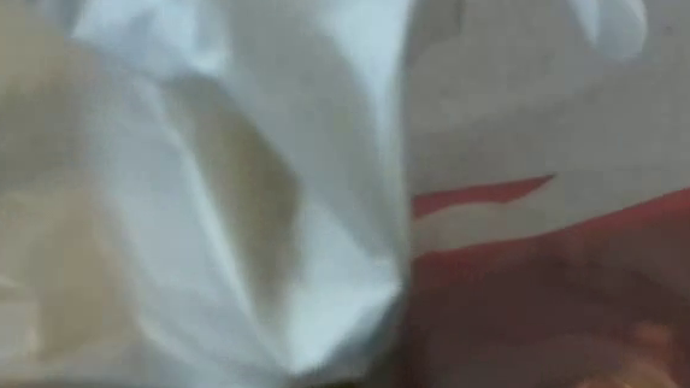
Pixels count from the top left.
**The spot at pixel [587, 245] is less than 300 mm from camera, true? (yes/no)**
Yes

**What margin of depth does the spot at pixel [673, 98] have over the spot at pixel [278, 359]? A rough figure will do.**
61 mm

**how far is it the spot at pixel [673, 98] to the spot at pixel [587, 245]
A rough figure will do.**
39 mm

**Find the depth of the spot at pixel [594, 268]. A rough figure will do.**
196 mm

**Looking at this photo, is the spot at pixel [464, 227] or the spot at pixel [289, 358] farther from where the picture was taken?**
The spot at pixel [464, 227]

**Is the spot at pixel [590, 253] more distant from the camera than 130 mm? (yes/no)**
Yes

